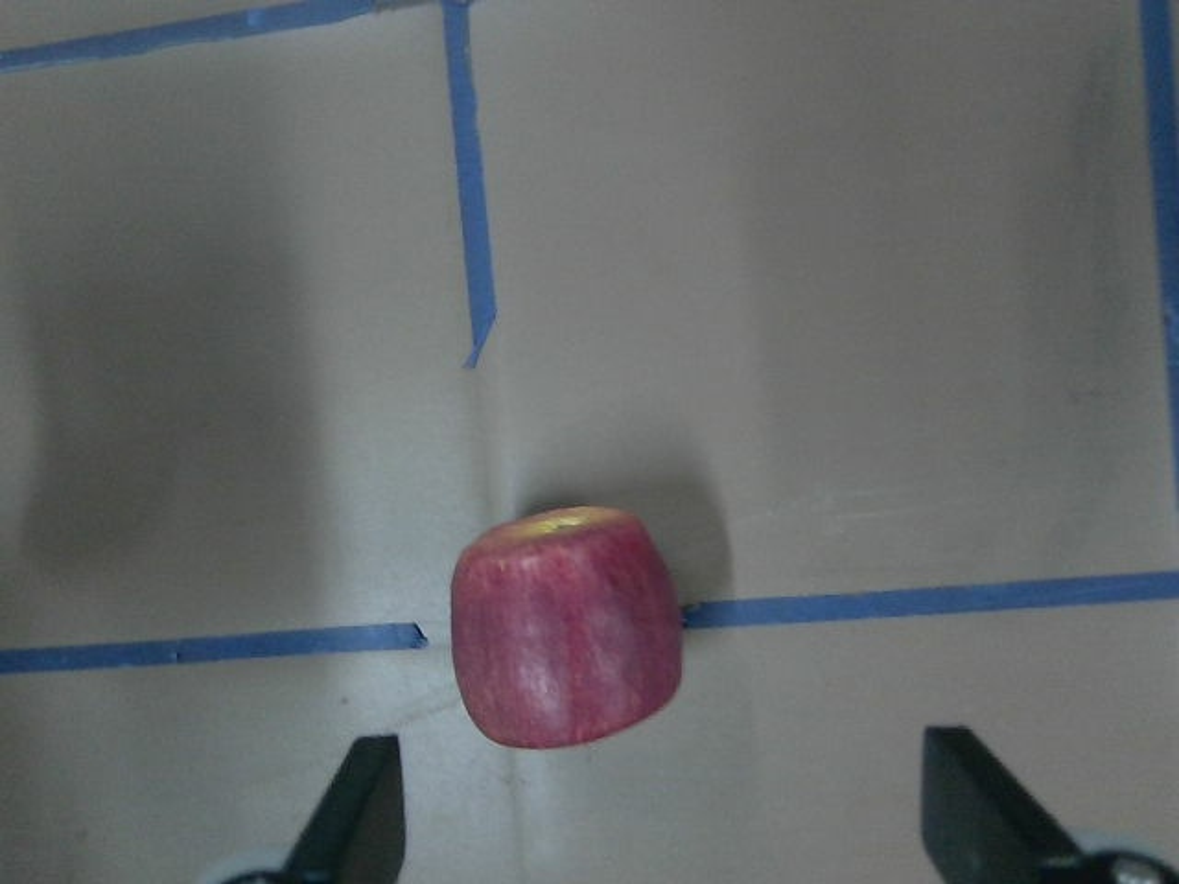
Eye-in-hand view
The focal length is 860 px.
Input: Depth estimate for the apple, please. No need to be exact.
Output: 26 centimeters.
Input: 15 centimeters of clearance, enough for the apple?
Output: Yep.
